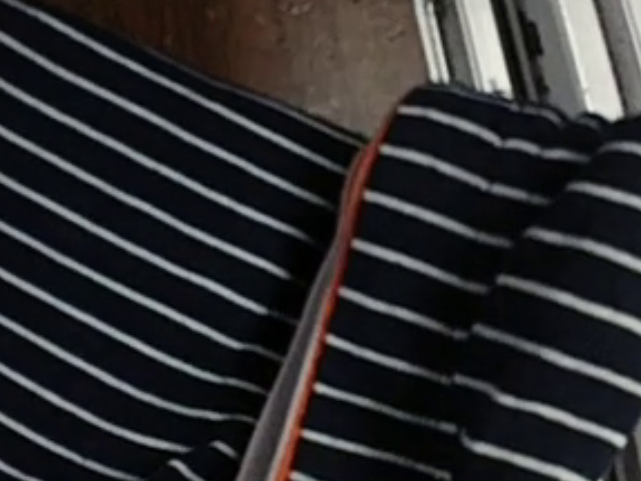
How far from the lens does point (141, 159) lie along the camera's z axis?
120 millimetres

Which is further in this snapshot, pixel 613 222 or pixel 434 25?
pixel 434 25

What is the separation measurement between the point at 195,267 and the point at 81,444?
3.3cm

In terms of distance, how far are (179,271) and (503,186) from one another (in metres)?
0.052

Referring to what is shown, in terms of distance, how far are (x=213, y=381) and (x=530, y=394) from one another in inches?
2.10

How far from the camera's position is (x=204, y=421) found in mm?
116

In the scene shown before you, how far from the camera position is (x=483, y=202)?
101 mm

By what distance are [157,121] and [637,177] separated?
75 millimetres

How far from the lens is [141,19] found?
132 millimetres

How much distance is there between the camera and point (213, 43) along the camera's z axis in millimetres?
134

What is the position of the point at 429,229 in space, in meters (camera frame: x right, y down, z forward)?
(0.015, -0.002, 0.101)

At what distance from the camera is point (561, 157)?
100 millimetres

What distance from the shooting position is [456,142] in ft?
0.337

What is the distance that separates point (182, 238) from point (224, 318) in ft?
0.047

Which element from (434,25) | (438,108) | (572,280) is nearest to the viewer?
(572,280)

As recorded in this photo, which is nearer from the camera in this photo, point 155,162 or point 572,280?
point 572,280

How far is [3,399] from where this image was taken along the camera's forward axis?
4.34 inches

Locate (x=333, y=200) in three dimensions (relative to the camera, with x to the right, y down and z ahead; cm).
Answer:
(0.2, -0.7, 12.3)

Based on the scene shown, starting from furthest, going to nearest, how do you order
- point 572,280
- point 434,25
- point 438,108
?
point 434,25, point 438,108, point 572,280

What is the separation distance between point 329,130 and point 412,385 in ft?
0.157

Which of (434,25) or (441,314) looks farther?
(434,25)

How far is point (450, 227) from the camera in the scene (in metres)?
0.101

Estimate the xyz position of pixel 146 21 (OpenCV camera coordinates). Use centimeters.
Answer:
(-3.3, -3.9, 13.2)
